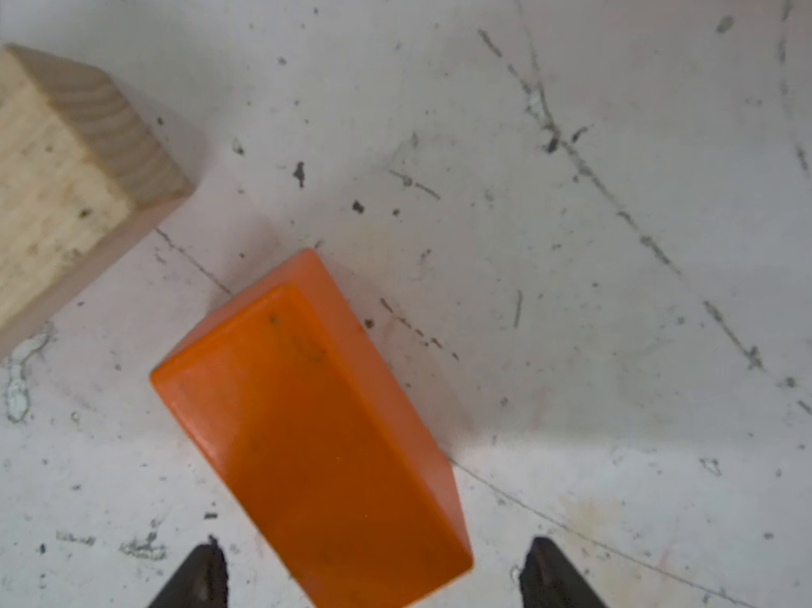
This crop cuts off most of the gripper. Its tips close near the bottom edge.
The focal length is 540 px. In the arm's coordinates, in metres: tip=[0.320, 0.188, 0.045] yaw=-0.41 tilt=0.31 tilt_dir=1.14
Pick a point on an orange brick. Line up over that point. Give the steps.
Orange brick: pixel (314, 438)
Going straight down, the gripper lands at: (370, 575)
Gap right in the picture: about -0.010 m
Gap up in the picture: about 0.025 m
Picture right, in the arm's axes = (cos(yaw), sin(yaw)) = (cos(-0.41), sin(-0.41)) = (0.917, -0.399)
Picture up, in the arm's axes = (-sin(yaw), cos(yaw)) = (0.399, 0.917)
Move = gap right * picture right + gap up * picture up = -0.010 * (0.917, -0.399) + 0.025 * (0.399, 0.917) = (0.001, 0.027) m
Target = tip + move = (0.320, 0.188) + (0.001, 0.027) = (0.321, 0.215) m
Distance to move = sqrt(0.001^2 + 0.027^2) = 0.027 m
Lined up before the move (within 0.02 m)? 0.027 >= 0.02, so no
